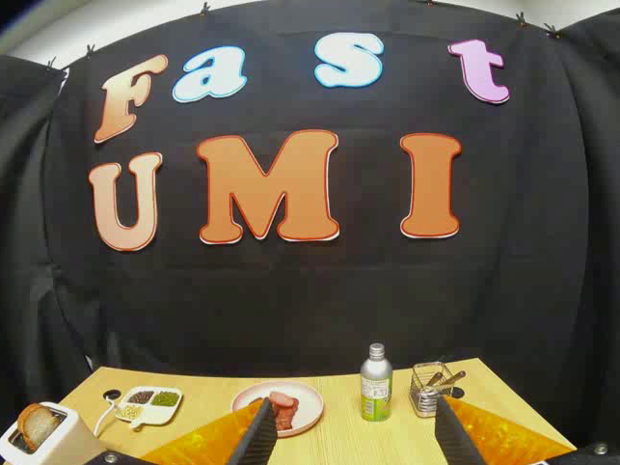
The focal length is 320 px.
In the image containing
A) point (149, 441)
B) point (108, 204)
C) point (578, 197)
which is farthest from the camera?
point (108, 204)

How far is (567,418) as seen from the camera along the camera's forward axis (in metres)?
0.595

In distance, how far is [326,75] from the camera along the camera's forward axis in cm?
78.8

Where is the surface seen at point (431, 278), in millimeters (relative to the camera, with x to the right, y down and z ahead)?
(318, 134, 778)

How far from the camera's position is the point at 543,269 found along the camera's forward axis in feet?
2.314

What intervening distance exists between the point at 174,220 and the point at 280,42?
67.7 cm

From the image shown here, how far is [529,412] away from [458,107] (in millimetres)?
903

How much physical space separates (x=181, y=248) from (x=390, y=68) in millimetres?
832

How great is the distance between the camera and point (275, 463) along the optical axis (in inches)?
16.34

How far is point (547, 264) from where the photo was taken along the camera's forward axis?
70.0 centimetres

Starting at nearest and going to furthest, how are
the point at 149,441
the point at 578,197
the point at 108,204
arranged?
the point at 149,441
the point at 578,197
the point at 108,204

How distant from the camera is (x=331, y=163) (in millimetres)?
796

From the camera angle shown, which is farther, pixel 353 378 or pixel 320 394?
pixel 353 378

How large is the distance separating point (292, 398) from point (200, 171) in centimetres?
71.1

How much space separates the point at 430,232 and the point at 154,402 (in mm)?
859

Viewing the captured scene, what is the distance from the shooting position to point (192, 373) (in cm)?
88.8

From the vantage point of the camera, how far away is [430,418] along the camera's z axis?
51.1 centimetres

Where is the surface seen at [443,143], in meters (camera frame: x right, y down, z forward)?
(0.341, -0.284, 0.763)

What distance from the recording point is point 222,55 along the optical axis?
808mm

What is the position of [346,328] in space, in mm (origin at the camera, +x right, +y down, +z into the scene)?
(95, 296, 811)

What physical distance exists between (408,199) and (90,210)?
1041 mm

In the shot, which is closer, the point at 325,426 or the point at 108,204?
the point at 325,426
